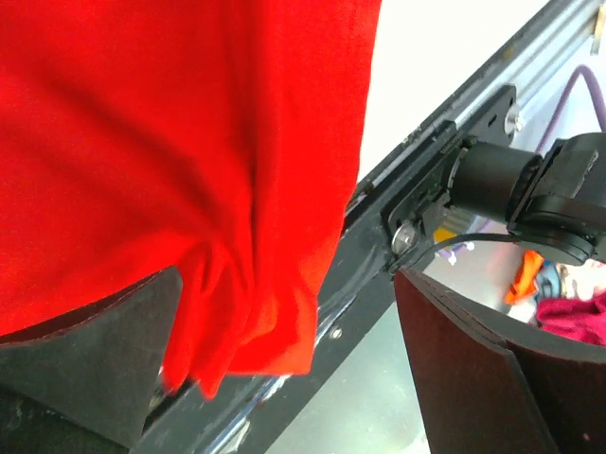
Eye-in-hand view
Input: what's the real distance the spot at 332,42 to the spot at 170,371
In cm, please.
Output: 19.1 cm.
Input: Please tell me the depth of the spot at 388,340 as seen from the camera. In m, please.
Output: 0.386 m.
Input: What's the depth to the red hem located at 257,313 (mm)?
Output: 216 mm.
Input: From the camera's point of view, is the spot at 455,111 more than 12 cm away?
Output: Yes.
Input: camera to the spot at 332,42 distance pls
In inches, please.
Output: 7.5 in.
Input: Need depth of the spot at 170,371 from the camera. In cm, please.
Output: 19.4 cm.
